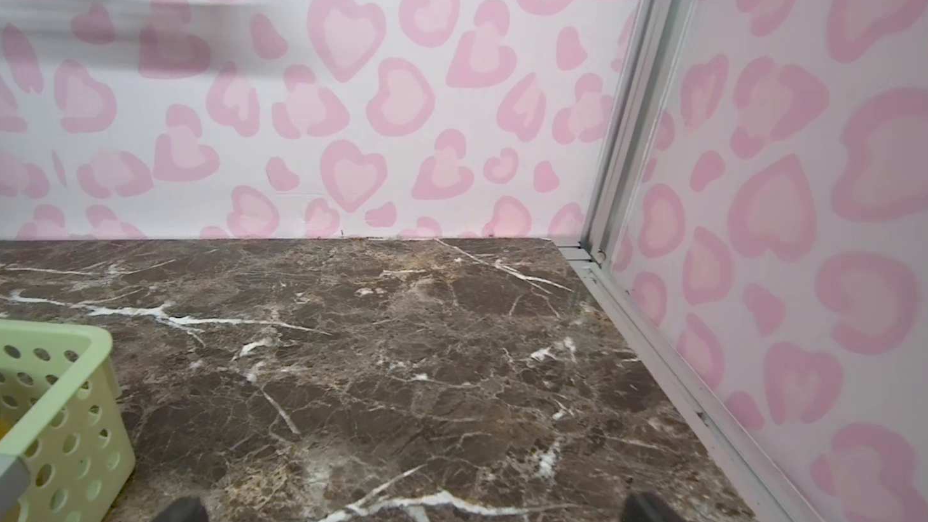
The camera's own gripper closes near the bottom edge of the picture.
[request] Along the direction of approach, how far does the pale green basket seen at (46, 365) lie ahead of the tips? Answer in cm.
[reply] about 10.5 centimeters
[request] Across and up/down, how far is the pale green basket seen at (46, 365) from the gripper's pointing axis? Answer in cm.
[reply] left 17.9 centimeters, down 4.1 centimeters
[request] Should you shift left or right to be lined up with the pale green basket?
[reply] left
